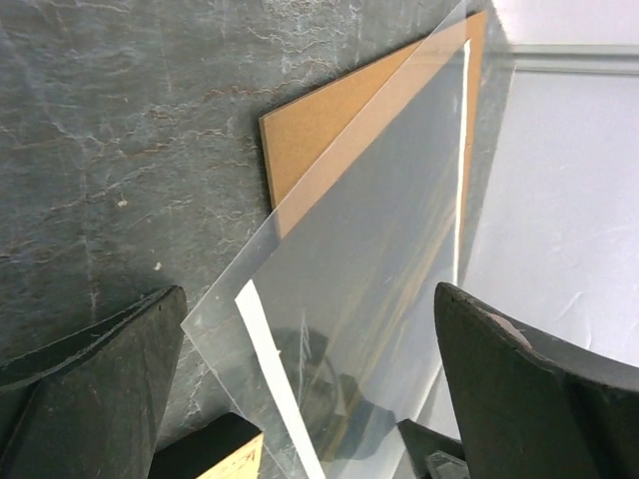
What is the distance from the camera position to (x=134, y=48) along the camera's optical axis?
11.4cm

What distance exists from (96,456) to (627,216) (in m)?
0.620

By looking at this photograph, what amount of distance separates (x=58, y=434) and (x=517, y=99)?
64.0 cm

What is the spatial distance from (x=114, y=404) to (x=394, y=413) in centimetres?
38.3

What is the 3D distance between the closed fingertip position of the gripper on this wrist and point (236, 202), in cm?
4.5

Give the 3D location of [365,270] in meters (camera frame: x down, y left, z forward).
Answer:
(0.020, -0.030, 0.278)

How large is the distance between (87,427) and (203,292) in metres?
0.078

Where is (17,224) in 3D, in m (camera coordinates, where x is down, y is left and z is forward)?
(-0.004, 0.072, 0.100)

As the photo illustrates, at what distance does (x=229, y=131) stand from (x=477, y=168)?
1.383 ft

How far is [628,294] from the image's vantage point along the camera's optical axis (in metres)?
0.535

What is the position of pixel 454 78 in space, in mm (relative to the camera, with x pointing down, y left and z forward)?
(-126, -105, 336)

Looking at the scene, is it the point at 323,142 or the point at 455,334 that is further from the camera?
the point at 323,142

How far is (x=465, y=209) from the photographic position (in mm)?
508

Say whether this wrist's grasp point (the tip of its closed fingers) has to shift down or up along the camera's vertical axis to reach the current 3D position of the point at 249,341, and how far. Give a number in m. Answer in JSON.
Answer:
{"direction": "down", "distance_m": 0.025}

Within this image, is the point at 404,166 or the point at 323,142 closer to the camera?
the point at 323,142

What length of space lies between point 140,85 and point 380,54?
0.153 m

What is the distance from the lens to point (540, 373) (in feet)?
0.262

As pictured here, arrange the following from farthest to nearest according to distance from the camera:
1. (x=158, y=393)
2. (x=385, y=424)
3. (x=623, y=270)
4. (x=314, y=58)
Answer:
(x=623, y=270) > (x=385, y=424) > (x=314, y=58) > (x=158, y=393)

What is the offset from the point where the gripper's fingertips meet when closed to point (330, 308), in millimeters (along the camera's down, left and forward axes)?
(20, -11, 96)

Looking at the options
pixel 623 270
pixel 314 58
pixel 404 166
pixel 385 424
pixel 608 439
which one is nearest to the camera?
pixel 608 439

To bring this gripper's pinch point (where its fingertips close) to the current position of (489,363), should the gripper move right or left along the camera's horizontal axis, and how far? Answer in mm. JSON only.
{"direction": "right", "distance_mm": 45}

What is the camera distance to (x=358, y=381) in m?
0.316

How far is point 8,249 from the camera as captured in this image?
0.328 feet

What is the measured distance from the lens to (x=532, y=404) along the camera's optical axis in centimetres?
8.3

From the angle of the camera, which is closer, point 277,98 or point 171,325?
point 171,325

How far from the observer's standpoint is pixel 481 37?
0.374 meters

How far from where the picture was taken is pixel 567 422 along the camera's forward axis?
0.234 ft
